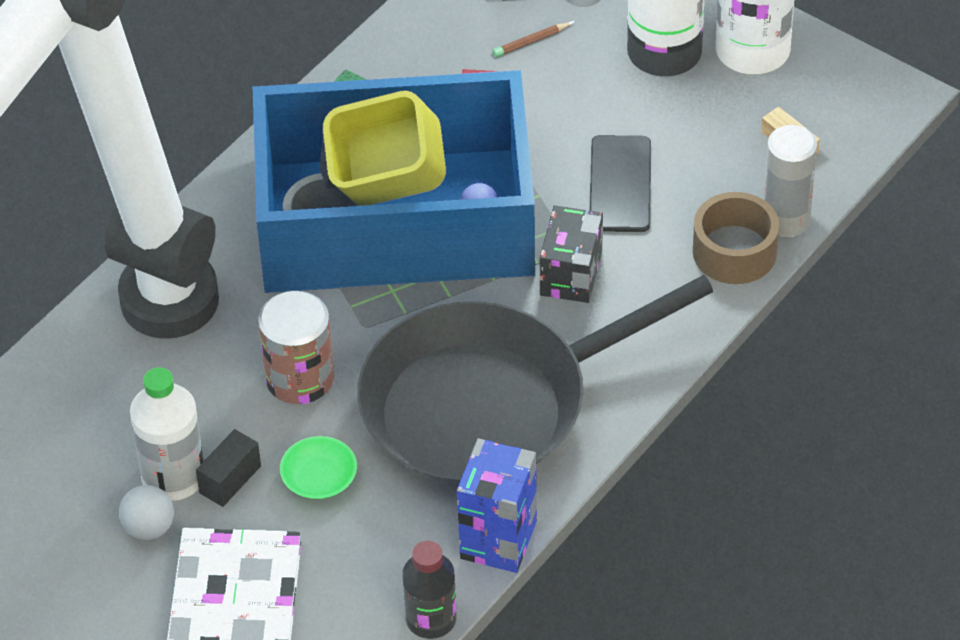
1. Give me the range from the camera to the spot at pixel <776, 565>.
4.05 meters
2. At what distance from the camera does the bowl @ <318, 467> appear?
3.37 meters
3. How far into the scene is the spot at pixel <729, 17>, counting from the camera?
3.67 meters
